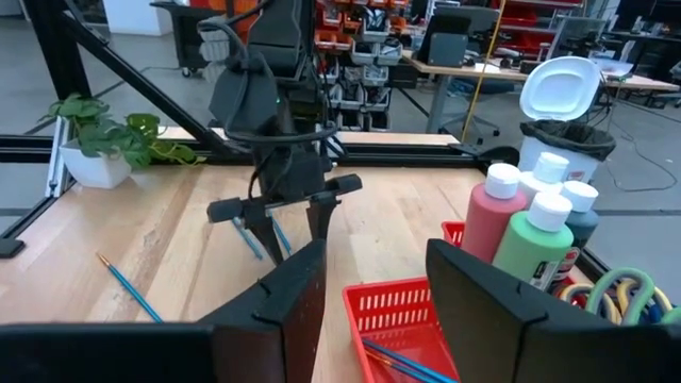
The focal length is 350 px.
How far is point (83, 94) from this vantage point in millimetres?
523

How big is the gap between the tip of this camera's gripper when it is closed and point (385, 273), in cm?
32.7

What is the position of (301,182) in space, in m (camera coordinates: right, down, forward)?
(-0.042, -0.013, 0.370)

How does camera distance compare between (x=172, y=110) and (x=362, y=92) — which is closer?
(x=172, y=110)

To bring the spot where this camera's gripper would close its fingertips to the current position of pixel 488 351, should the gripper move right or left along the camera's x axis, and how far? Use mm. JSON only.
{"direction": "right", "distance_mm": 20}

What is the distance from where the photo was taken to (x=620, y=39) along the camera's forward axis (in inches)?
167.25

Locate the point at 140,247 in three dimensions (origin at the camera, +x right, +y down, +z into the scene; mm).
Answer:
(-248, 66, 425)

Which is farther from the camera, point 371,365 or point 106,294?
point 106,294

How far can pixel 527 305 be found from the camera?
64 mm

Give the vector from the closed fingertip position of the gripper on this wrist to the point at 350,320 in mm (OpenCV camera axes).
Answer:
(-3, 87, 179)

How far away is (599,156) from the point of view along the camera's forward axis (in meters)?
1.740

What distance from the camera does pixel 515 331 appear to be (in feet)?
0.200

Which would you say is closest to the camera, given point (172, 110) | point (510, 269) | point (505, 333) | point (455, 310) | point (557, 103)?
point (505, 333)

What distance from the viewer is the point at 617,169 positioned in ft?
9.269

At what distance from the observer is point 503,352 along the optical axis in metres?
0.065

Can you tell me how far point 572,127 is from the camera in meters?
1.937

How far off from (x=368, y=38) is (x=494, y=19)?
83.1cm

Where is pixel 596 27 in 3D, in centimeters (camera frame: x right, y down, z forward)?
(234.4, -153.6, 314.7)

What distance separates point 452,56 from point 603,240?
1370 mm

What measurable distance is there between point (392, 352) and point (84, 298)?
316mm

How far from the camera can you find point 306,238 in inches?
18.40

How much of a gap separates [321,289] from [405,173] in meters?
0.579

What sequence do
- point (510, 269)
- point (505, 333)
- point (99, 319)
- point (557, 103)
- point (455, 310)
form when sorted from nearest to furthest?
1. point (505, 333)
2. point (455, 310)
3. point (510, 269)
4. point (99, 319)
5. point (557, 103)

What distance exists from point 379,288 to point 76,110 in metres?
0.469

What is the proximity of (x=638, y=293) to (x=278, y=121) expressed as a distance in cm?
33.9

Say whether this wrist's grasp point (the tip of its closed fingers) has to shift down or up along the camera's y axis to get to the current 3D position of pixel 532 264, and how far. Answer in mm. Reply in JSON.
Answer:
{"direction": "down", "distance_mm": 39}

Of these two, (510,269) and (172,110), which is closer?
(510,269)
